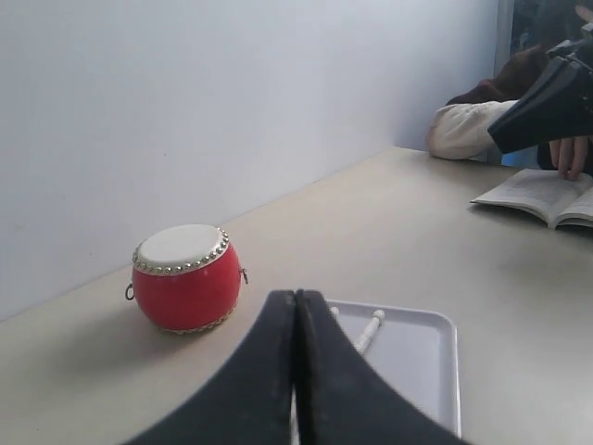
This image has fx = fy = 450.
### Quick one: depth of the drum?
Approximately 0.534 m.

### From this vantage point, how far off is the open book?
Looks like 0.773 m.

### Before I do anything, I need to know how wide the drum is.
Maybe 0.134 m.

